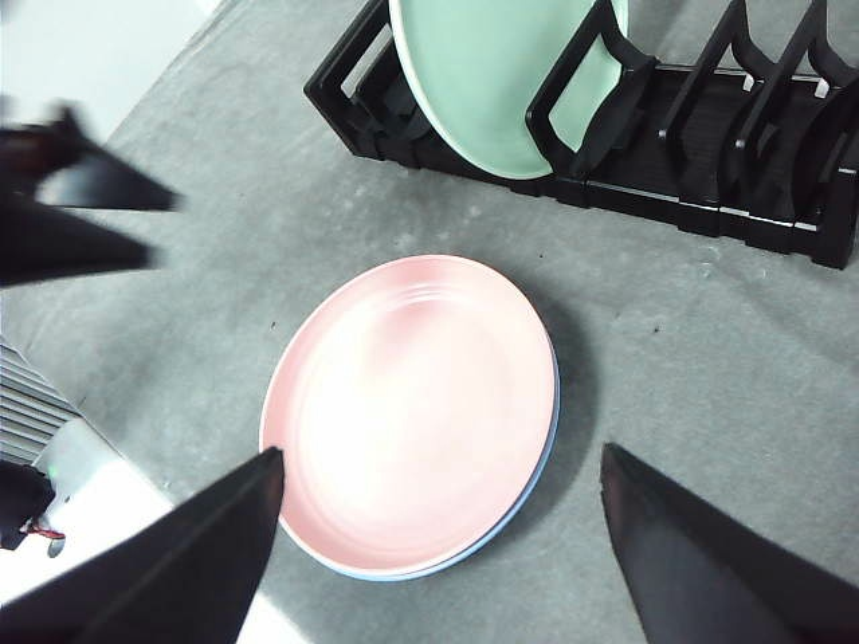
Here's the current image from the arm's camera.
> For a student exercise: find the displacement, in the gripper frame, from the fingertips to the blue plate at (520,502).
1.6 inches right, 5.1 inches down and 6.1 inches forward
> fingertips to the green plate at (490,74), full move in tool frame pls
1.3 inches right, 3.1 inches up and 12.5 inches forward
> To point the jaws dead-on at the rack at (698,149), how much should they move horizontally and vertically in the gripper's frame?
6.3 inches right and 1.4 inches up
